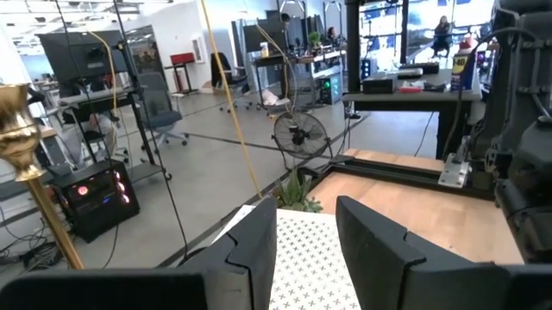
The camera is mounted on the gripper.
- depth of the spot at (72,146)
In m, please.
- About 2.76m.
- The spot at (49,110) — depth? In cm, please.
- It's roughly 271cm from the lens.
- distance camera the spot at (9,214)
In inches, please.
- Its depth is about 93in.
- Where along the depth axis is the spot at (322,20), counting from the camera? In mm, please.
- The camera is 5235mm from the spot at (322,20).
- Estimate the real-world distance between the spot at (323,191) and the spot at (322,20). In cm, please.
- Roughly 528cm.
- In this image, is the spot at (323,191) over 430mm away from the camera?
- yes
